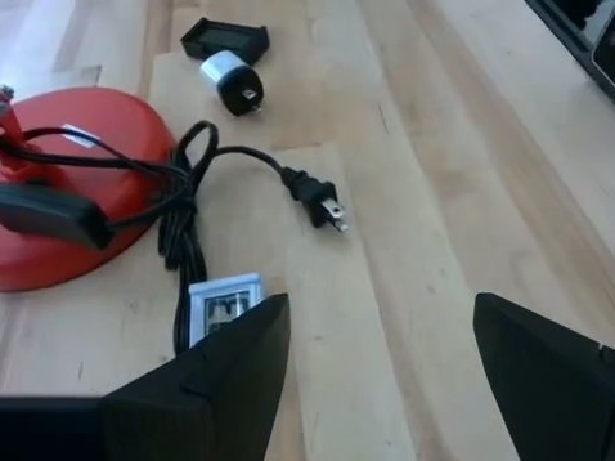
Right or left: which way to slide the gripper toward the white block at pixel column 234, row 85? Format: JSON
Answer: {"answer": "left"}
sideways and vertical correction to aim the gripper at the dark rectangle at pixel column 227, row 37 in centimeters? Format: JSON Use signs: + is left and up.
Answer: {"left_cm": 10.7, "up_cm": 9.1}
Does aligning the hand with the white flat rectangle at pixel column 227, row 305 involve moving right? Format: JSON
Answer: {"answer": false}
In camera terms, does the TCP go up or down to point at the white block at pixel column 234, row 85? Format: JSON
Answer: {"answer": "up"}
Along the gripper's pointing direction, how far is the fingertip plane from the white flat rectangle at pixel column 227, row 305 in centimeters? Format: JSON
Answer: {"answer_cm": 7.7}
